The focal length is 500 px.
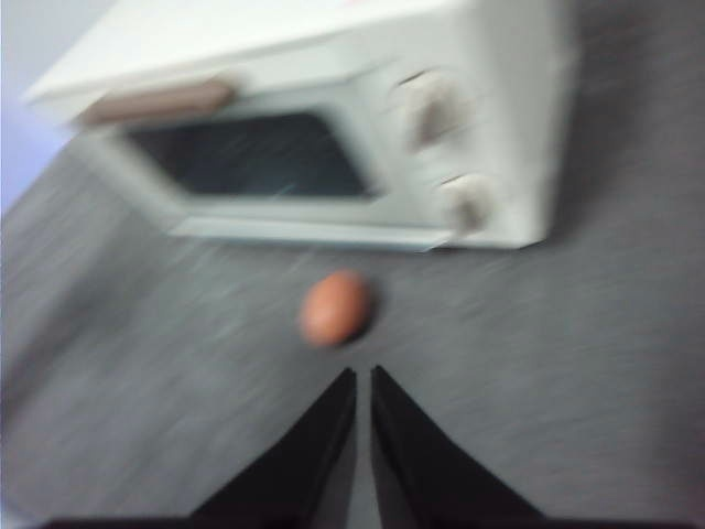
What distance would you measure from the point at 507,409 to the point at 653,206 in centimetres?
17.7

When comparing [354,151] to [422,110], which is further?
[354,151]

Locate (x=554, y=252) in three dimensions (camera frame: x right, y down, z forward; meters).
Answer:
(0.138, -0.007, 0.354)

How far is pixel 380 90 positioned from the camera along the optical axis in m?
0.27

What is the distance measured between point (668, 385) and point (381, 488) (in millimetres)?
239

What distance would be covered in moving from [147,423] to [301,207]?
0.22 m

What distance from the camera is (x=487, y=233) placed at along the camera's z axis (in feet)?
1.11

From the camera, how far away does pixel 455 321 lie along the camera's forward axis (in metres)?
0.35

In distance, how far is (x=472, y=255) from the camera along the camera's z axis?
15.07 inches

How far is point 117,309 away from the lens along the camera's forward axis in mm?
517

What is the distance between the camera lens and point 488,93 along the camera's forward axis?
0.24 meters

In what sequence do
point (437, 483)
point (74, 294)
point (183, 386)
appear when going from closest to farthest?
point (437, 483) → point (183, 386) → point (74, 294)

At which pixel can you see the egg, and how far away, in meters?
(333, 310), 0.358 meters

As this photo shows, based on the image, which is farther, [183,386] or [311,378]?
[183,386]

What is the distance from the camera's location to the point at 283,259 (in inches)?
18.27

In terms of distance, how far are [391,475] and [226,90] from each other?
0.25 m

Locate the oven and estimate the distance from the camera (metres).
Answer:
(495, 164), 0.283 metres

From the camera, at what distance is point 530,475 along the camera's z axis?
277mm

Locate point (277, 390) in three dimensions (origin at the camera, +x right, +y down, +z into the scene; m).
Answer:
(-0.064, 0.097, 0.378)
